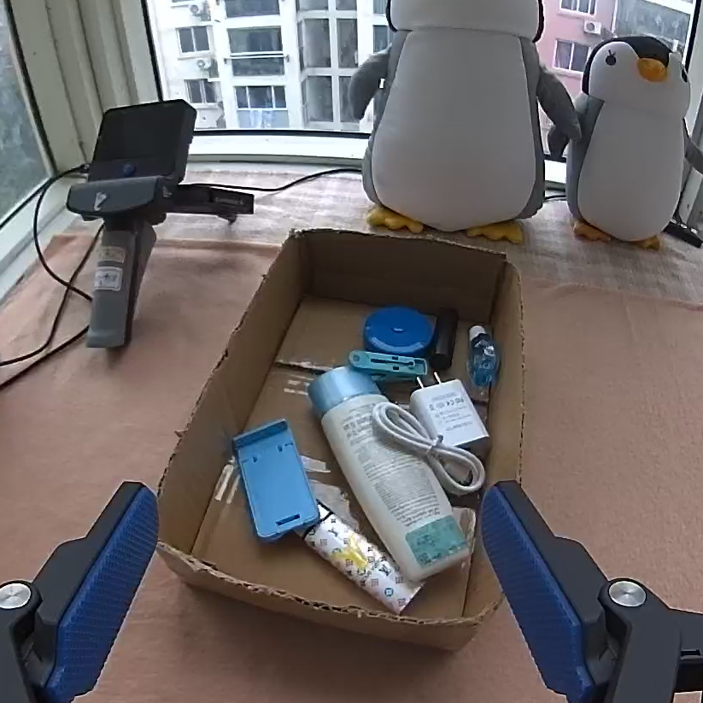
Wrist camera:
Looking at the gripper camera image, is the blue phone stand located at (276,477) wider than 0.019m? yep
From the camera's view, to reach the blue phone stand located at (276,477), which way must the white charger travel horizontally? left
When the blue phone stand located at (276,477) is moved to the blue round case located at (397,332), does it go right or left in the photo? right
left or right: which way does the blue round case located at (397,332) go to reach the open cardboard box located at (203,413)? left
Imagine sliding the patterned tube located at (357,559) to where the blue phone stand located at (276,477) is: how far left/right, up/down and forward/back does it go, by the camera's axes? left 0.044m, up 0.035m and forward 0.037m
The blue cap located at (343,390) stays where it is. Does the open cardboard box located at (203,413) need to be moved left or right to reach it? right
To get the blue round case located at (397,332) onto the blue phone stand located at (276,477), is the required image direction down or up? down
